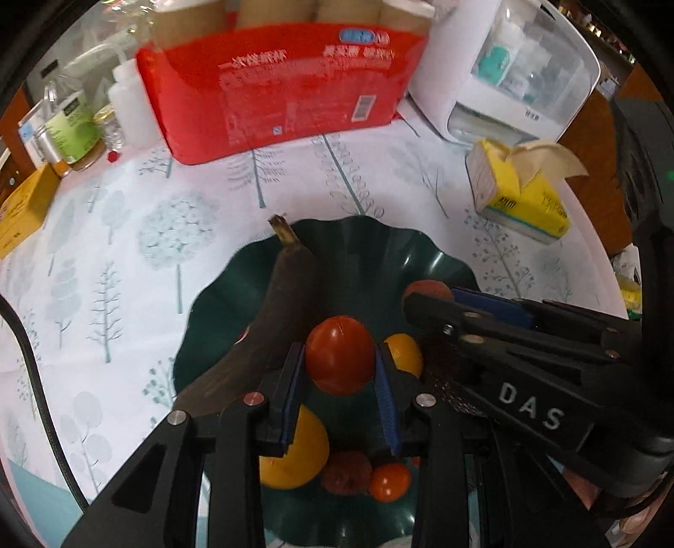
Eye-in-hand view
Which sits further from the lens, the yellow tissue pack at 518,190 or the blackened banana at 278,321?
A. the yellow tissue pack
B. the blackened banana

A

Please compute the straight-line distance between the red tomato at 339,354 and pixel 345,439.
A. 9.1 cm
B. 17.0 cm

A

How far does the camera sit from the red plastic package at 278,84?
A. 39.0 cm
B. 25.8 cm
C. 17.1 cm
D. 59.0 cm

C

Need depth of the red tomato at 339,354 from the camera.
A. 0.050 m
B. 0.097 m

B

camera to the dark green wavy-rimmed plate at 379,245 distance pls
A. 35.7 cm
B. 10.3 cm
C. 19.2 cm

C

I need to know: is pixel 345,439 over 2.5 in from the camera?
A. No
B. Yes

B

